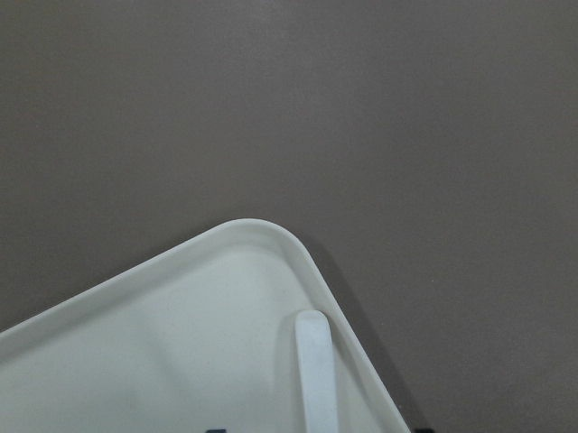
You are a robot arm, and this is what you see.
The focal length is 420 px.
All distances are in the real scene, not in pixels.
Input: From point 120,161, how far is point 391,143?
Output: 15.5 cm.
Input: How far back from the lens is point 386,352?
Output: 21.8 cm.
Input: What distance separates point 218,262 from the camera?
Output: 21.7 cm.
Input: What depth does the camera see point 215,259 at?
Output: 21.7 cm.
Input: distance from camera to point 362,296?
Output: 22.4 cm.
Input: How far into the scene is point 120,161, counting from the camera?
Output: 22.9 cm.
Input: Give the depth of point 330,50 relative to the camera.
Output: 26.3 cm.
